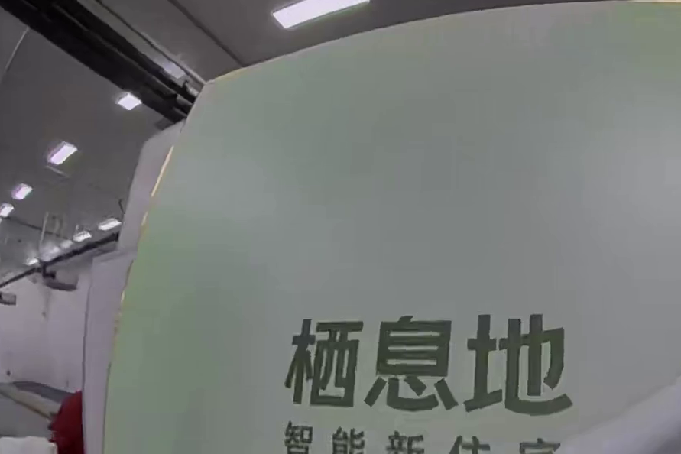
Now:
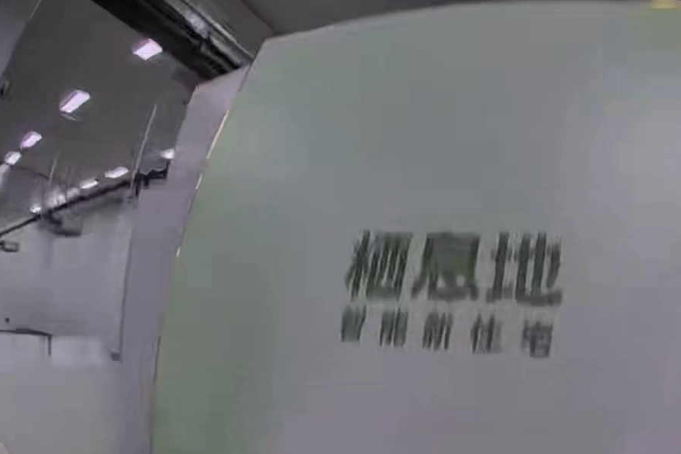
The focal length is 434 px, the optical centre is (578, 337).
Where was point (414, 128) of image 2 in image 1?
[364, 170]
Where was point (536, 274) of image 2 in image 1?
[532, 367]
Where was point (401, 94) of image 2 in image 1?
[349, 129]
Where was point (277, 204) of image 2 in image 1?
[210, 278]
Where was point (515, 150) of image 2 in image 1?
[494, 191]
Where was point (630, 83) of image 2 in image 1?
[638, 93]
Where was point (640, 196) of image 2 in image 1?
[667, 243]
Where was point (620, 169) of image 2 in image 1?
[637, 208]
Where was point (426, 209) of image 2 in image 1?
[380, 280]
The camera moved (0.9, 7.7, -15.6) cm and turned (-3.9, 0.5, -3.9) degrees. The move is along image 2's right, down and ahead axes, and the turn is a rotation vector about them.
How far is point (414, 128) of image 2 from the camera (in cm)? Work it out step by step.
In image 1: (364, 170)
Lens distortion: too large to triangulate
Depth by eye ≈ 60.2 cm
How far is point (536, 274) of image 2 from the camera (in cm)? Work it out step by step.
In image 1: (532, 367)
Lens distortion: small
With the camera's turn undone = (532, 367) rotated by (3.9, -0.5, 3.9) degrees = (527, 334)
Disparity in y = 334 - 274 = 60 px
Pixels from centre = 334 - 337 = -3 px
Depth = (focal length × move down - pixels from centre × move ahead) / disparity = (434 × 7.7 - (-3) × (-15.6)) / 60 = (3341.8 - 46.8) / 60 = 3295 / 60 = 54.9 cm
